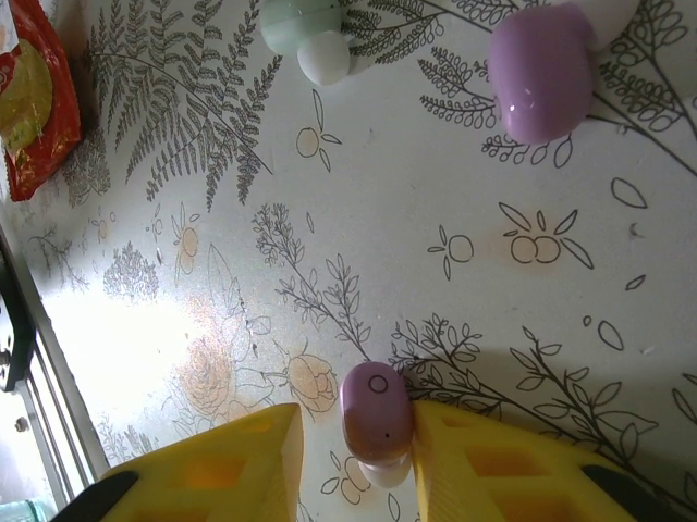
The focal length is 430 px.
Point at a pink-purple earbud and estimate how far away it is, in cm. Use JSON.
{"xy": [376, 411], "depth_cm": 9.0}
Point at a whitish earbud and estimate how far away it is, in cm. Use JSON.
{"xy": [323, 57], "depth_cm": 9.8}
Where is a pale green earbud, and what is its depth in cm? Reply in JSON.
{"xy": [294, 21], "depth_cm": 9.6}
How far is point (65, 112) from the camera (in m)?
0.204
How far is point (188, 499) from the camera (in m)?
0.058
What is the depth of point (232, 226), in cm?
13.8
